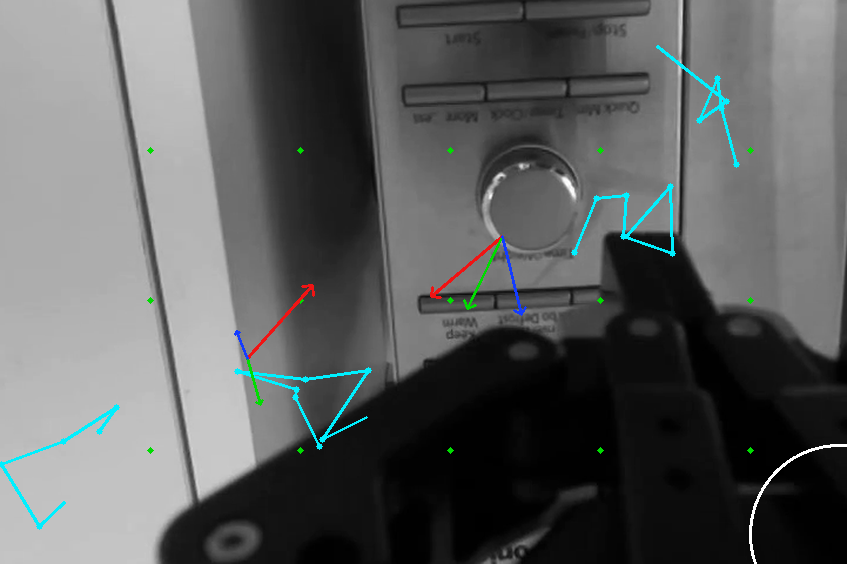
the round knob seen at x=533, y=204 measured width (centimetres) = 2.9
